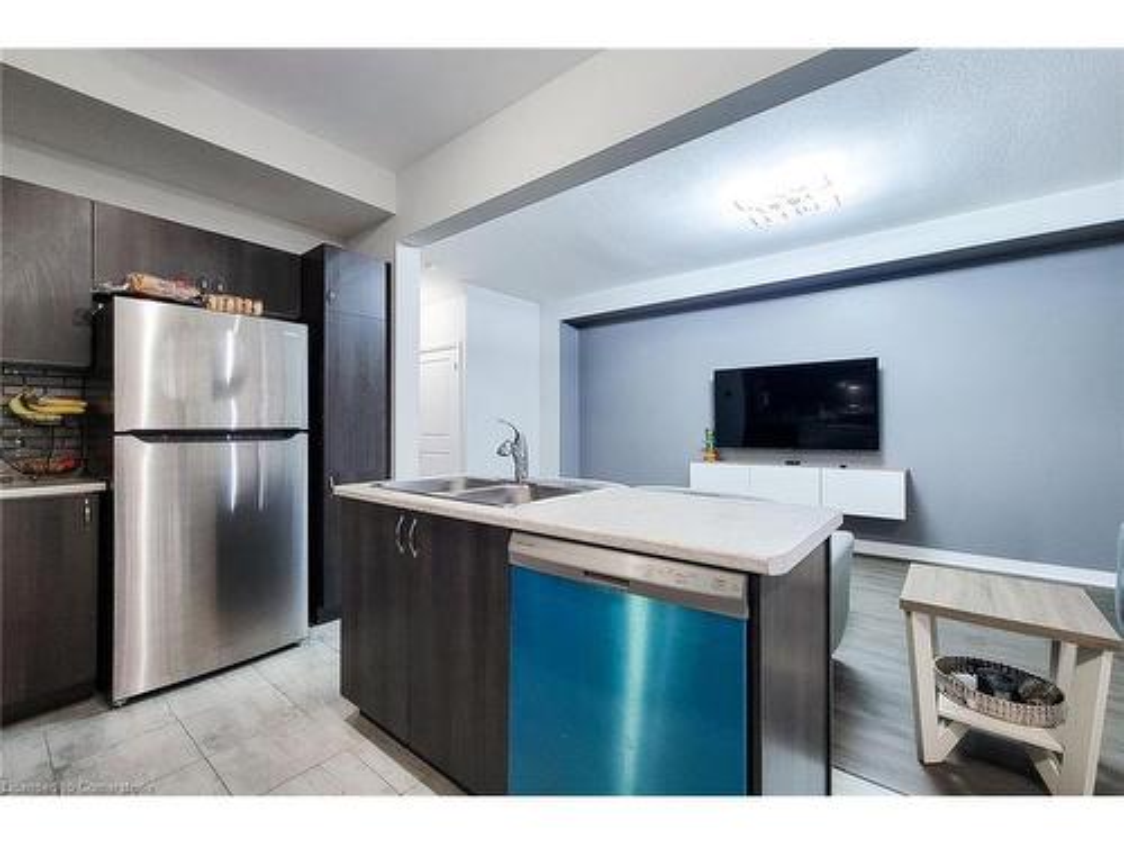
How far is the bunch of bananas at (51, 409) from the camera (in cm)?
193.5
